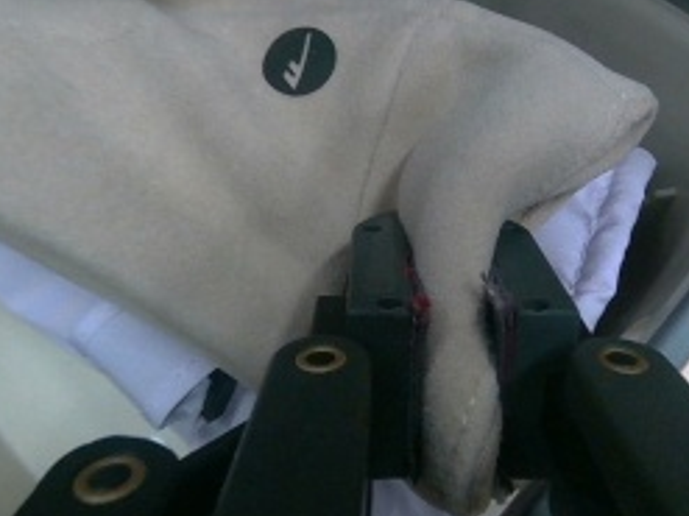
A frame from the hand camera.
Give me the range from the camera to the beige glove at (135, 149).
Approximately 10.7 cm
Compute the depth of the spot at pixel (511, 62) in camera coordinates.
Approximately 10.3 cm
I'd like the distance from the camera to the spot at pixel (414, 124).
Approximately 10.9 cm
Depth to the spot at pixel (403, 82), please.
Approximately 11.0 cm
What's the camera's distance to the spot at pixel (12, 4)?
Approximately 10.7 cm
Tell me how far into the scene the spot at pixel (90, 199) sits, measured from the camera.
Approximately 10.4 cm
Verify: the spot at pixel (34, 110) has smaller depth from the camera than the spot at pixel (520, 322). (yes/no)
No
